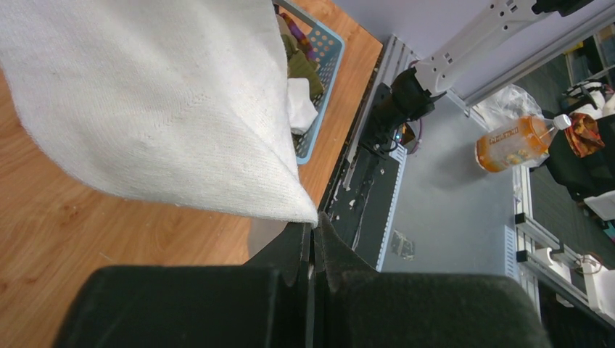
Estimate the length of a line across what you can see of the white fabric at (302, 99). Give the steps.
Actual size ≈ 8.5 cm
Opposite edges: (302, 78), (304, 133)
Apparent size = √((304 − 302)² + (133 − 78)²) = 55 px
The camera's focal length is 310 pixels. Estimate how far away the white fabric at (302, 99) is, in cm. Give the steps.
Depth = focal length × actual size ÷ apparent size = 310 × 8.5 ÷ 55 = 47.9 cm
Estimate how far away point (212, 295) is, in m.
0.032
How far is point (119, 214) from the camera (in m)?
0.369
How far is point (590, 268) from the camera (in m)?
0.838
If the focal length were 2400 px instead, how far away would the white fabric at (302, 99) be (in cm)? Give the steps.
Depth = focal length × actual size ÷ apparent size = 2400 × 8.5 ÷ 55 = 370.9 cm
